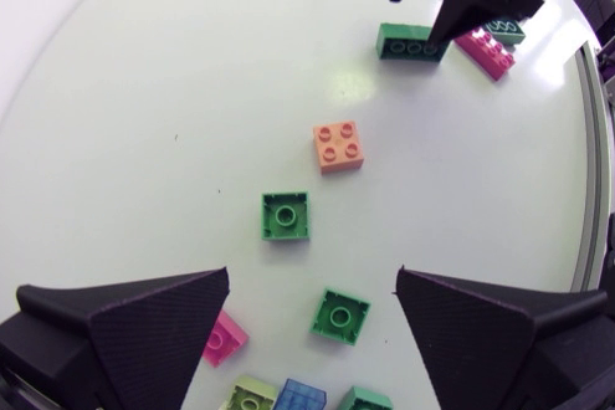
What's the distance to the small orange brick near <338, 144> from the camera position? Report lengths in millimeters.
195
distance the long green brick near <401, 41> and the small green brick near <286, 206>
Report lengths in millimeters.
174
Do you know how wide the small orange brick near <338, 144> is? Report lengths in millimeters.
30
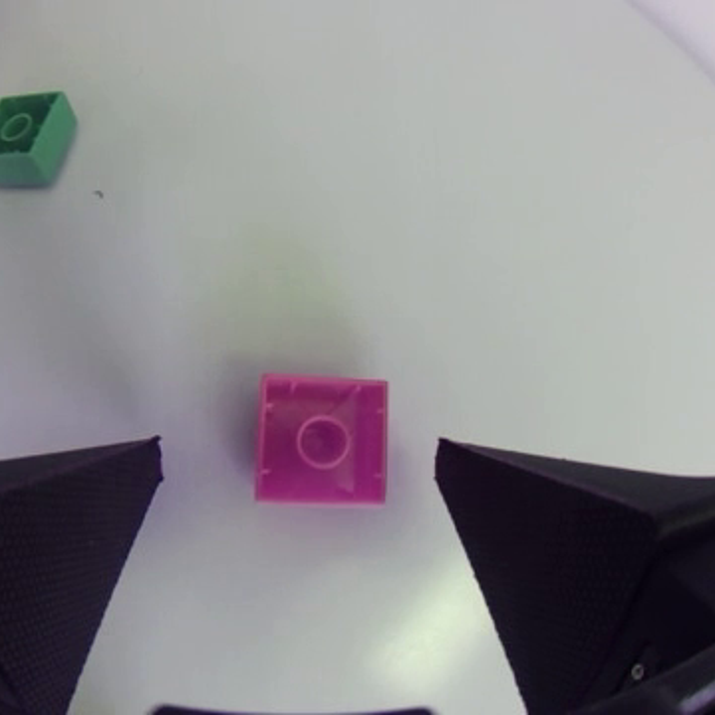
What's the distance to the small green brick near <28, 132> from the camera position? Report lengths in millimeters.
128
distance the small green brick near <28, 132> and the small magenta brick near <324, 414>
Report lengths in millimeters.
140
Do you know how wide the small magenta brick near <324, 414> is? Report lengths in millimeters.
31
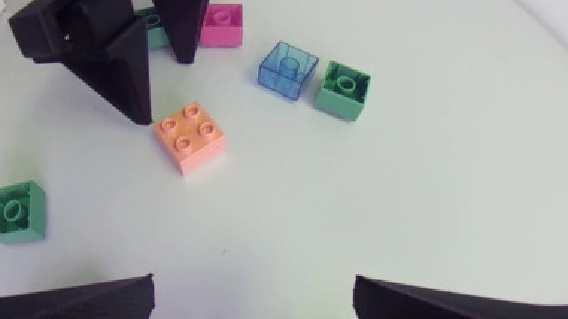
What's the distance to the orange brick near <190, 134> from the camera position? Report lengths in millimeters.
191
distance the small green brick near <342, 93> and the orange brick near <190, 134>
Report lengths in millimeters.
104
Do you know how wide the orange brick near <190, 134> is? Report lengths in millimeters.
31
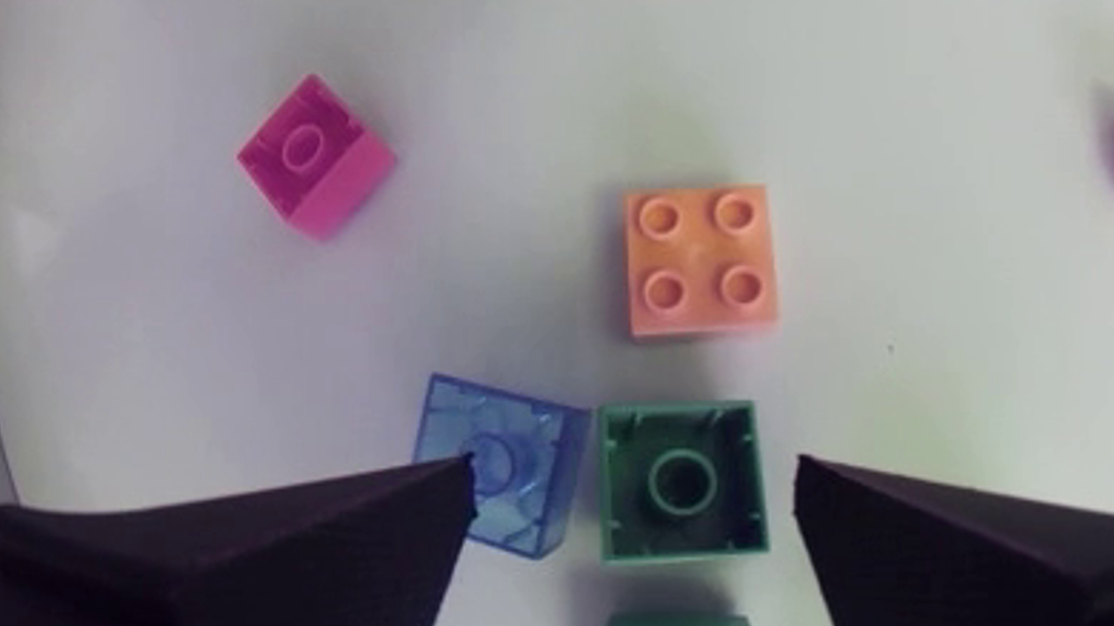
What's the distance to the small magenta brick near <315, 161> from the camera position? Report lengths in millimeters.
144
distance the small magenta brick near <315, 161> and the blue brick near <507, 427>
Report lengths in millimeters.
82
